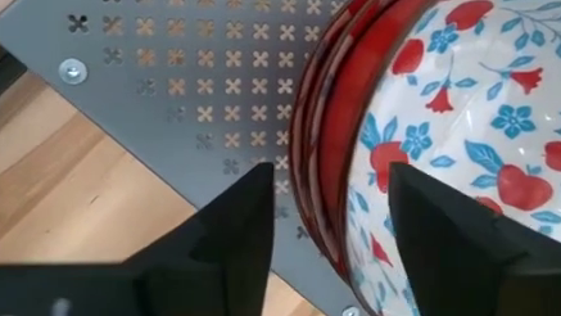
Q1. How far must the fingertips go to be at the red-flowered mini bowl at (494, 102)?
A1. 9.1 cm

